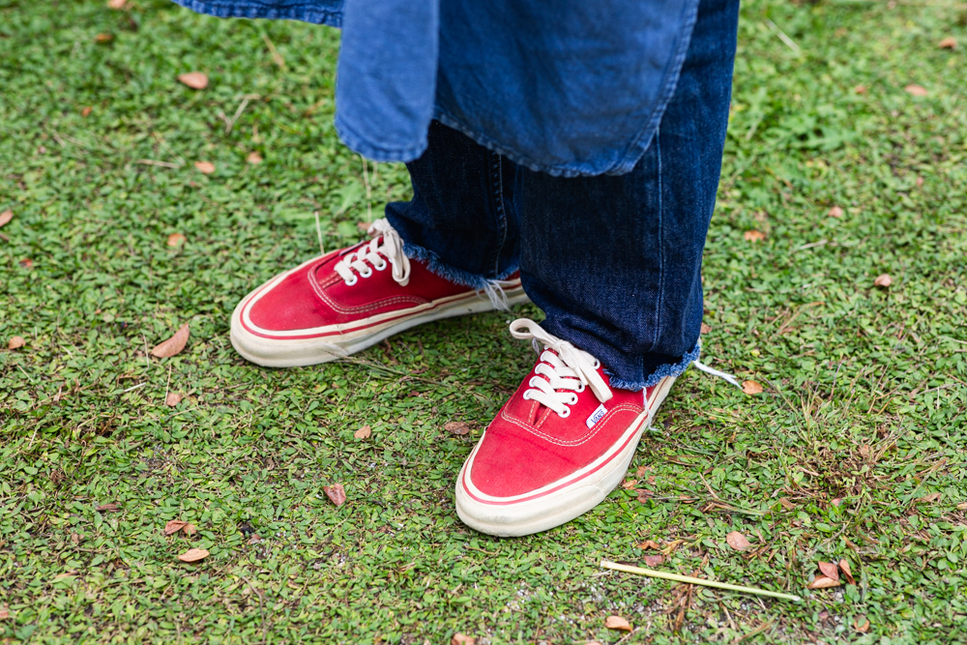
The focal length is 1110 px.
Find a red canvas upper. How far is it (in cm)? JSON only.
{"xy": [548, 439], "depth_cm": 85.7}
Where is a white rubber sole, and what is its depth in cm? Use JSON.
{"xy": [348, 338], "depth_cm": 96.6}
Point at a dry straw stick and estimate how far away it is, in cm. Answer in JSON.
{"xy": [696, 581], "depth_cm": 81.7}
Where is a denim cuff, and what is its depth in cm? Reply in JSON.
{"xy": [658, 372], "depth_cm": 87.4}
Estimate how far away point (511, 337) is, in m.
1.00
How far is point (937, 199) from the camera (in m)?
1.11
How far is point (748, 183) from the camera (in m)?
1.15
